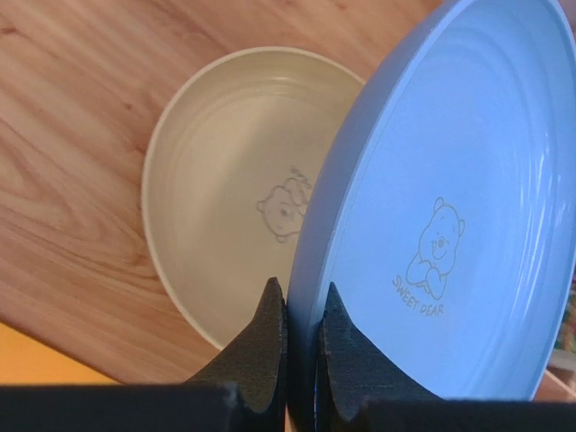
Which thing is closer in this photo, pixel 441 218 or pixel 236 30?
pixel 441 218

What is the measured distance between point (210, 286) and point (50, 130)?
120 mm

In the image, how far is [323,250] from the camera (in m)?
0.107

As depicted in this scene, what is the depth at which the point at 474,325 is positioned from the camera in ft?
0.694

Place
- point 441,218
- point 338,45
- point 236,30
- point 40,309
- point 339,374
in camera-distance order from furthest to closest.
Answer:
point 338,45
point 236,30
point 40,309
point 441,218
point 339,374

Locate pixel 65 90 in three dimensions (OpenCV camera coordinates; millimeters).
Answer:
(-119, -67, 274)

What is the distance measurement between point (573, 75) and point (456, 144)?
68 millimetres

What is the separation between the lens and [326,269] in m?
0.106

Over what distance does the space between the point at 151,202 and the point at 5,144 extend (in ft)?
0.249

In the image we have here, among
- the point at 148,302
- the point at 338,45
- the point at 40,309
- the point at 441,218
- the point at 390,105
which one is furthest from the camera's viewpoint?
the point at 338,45

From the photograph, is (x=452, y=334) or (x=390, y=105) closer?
(x=390, y=105)

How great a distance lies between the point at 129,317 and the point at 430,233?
17.0 centimetres

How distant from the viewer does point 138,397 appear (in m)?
0.034

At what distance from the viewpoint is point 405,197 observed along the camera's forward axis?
166 millimetres

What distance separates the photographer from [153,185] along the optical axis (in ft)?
0.926

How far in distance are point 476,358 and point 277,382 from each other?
16.2cm

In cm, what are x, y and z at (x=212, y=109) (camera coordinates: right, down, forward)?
(-4.6, -6.5, 31.2)

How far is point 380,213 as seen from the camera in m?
0.157

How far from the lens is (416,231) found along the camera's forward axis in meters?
0.175

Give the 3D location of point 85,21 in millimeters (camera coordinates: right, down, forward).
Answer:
(-113, -109, 285)

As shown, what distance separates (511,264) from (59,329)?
8.74 inches

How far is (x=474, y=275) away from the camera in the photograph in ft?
0.682

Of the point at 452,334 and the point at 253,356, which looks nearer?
the point at 253,356
